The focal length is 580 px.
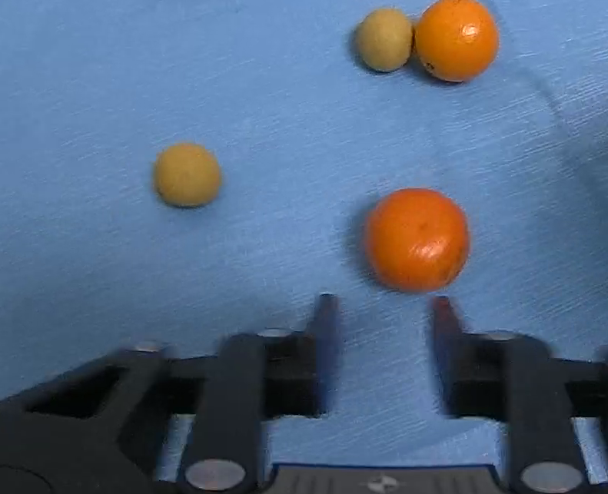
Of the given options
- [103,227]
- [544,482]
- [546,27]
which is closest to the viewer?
[544,482]

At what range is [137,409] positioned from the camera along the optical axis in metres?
0.082

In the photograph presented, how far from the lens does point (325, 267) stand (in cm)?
21.8

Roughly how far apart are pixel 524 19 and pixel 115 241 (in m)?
0.217

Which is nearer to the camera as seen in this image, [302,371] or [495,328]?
[302,371]

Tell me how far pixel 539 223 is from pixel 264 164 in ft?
0.379

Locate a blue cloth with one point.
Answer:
(18, 88)

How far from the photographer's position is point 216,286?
0.218 meters

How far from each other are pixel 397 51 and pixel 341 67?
26 mm

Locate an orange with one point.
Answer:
(418, 238)

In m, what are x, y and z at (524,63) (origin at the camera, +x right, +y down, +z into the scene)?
(0.102, -0.085, 0.243)

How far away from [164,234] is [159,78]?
0.075 m

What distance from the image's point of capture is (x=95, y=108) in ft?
0.803

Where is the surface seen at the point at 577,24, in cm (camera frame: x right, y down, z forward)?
(13.7, -11.1, 24.9)

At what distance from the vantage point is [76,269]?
222 millimetres

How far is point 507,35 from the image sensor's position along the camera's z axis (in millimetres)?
248

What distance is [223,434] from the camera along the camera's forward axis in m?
0.075

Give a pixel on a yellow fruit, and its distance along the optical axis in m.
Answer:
[187, 175], 0.217 m

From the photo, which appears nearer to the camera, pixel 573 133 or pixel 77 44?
pixel 573 133

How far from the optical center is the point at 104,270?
22.2cm
